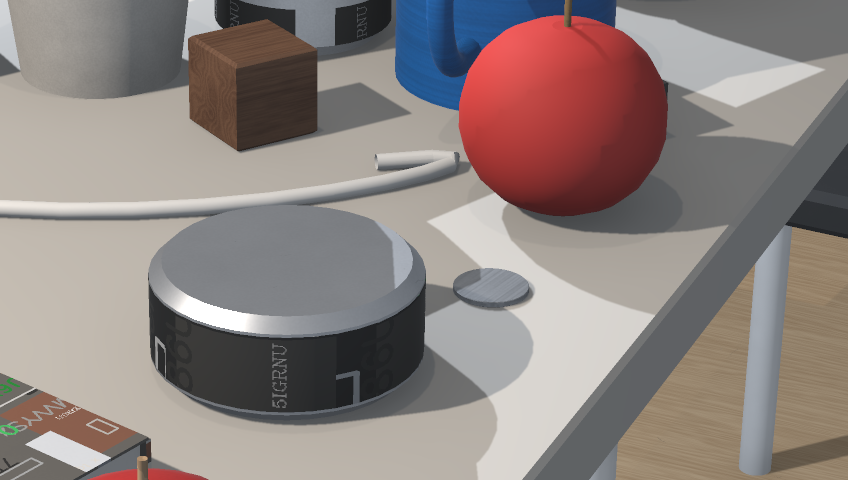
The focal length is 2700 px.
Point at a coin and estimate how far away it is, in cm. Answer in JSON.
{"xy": [491, 287], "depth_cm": 88.3}
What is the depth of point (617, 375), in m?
0.839
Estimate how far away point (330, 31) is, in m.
1.058
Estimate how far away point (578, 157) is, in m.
0.901
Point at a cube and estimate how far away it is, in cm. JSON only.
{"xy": [253, 84], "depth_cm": 97.3}
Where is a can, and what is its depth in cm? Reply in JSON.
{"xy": [287, 312], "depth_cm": 79.3}
